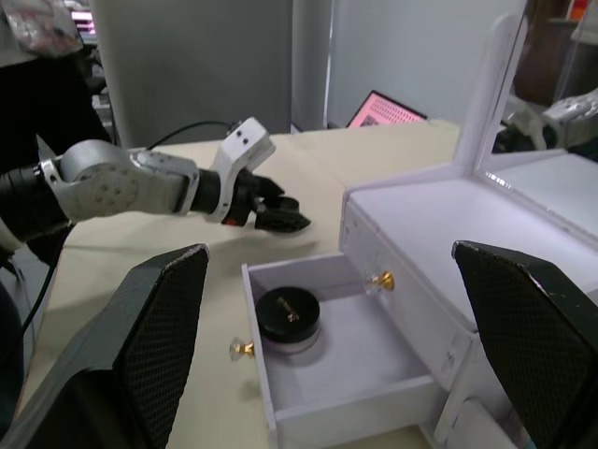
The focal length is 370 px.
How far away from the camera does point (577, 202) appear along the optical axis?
28.8 cm

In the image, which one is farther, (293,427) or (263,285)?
(263,285)

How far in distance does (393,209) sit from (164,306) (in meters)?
0.235

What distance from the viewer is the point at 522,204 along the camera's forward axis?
0.962ft

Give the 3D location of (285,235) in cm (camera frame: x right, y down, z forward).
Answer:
(-1.7, 1.8, 46.1)

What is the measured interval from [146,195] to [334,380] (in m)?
0.230

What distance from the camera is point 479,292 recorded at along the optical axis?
0.298 ft

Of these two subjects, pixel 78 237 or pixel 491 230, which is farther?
pixel 78 237

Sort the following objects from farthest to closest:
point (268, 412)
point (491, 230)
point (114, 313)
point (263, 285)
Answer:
point (263, 285) → point (491, 230) → point (268, 412) → point (114, 313)

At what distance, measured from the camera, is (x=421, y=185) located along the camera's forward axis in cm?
32.0

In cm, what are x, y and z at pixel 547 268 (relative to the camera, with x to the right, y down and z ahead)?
(5.0, 1.0, 7.3)

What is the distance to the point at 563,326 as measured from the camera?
0.206 feet

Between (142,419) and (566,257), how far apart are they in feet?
0.864

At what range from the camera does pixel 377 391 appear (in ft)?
0.723

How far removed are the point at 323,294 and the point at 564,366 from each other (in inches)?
11.23

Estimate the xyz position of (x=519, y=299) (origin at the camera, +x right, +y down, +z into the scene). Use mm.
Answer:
(45, 16, 75)

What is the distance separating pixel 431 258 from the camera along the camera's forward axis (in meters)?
0.232

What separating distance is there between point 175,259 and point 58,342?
1.013 feet

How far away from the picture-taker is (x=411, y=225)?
26.4cm

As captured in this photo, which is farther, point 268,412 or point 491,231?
point 491,231

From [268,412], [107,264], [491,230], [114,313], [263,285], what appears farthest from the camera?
[107,264]

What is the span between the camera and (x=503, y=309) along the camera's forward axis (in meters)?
0.081

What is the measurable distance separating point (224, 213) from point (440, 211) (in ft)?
0.710
